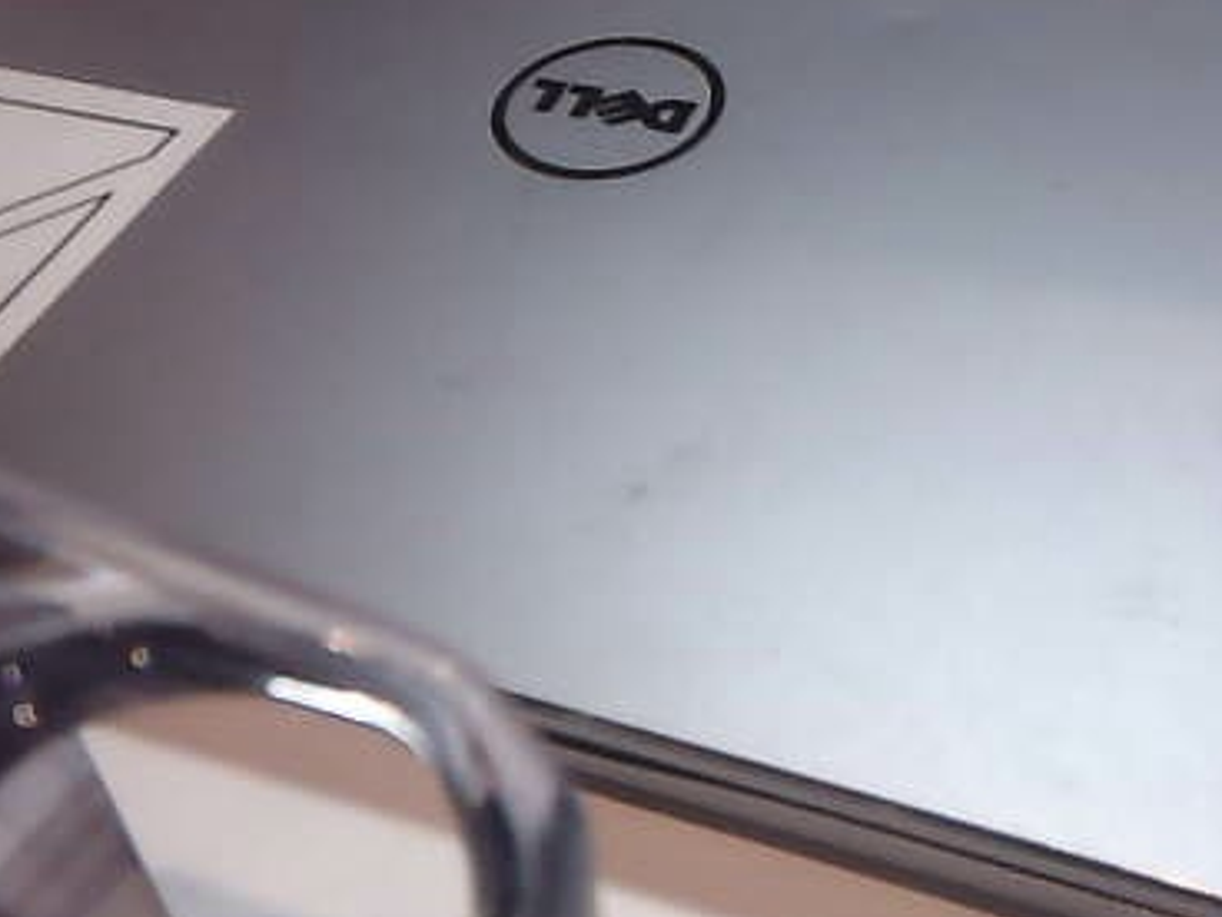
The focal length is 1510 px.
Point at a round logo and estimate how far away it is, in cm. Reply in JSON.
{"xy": [606, 107], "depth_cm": 25.7}
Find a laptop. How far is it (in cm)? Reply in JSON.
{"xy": [967, 317], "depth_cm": 21.7}
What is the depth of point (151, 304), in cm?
23.5
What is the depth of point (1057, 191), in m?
0.23
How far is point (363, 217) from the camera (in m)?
0.24
